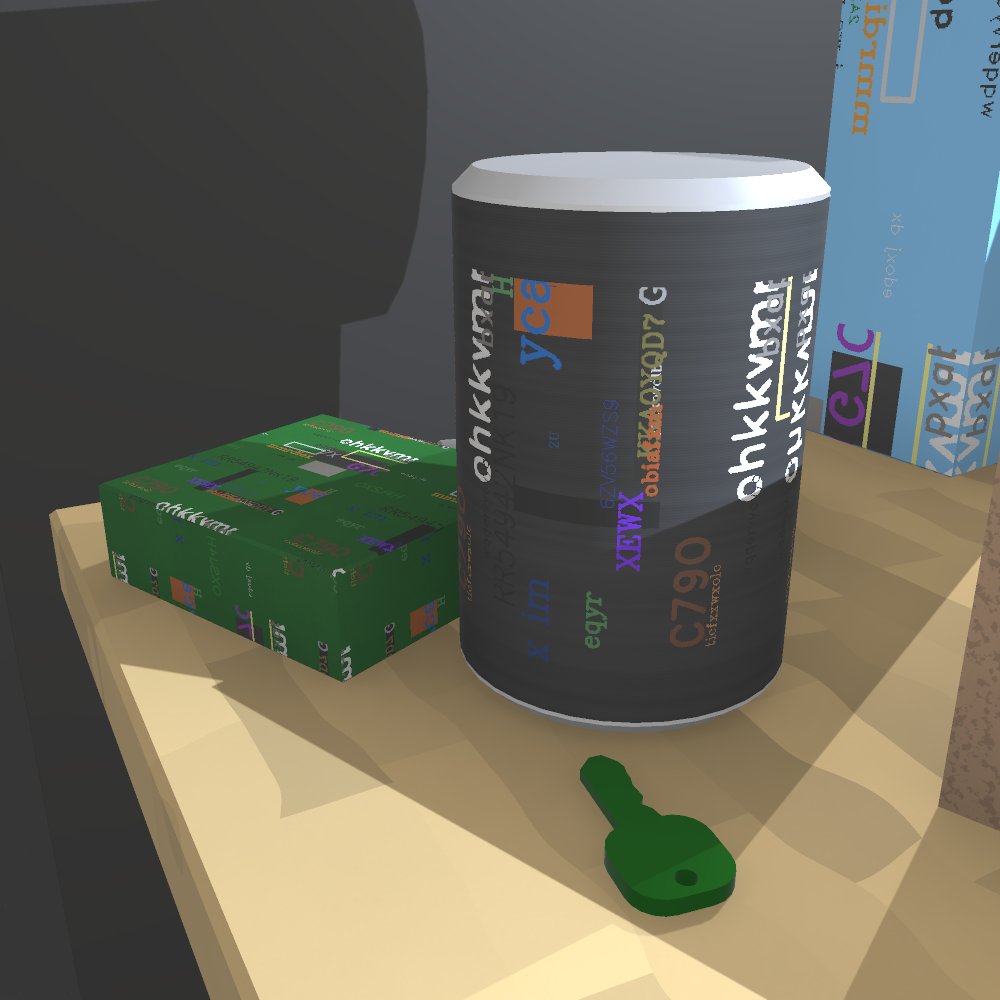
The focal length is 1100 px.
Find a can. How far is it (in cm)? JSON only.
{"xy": [631, 426], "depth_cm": 19.8}
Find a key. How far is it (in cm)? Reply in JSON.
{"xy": [656, 848], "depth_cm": 18.7}
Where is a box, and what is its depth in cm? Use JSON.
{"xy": [298, 539], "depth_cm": 25.1}
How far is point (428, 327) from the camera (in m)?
0.678
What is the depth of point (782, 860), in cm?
19.0
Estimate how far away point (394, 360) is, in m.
0.674
